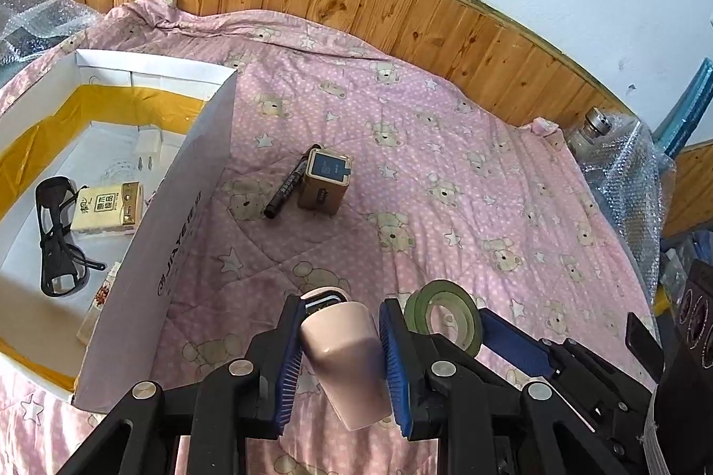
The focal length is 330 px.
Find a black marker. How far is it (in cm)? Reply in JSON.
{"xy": [293, 180], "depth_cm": 36.2}
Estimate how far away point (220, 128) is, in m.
0.29
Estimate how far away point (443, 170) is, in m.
0.48
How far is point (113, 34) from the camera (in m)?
0.41
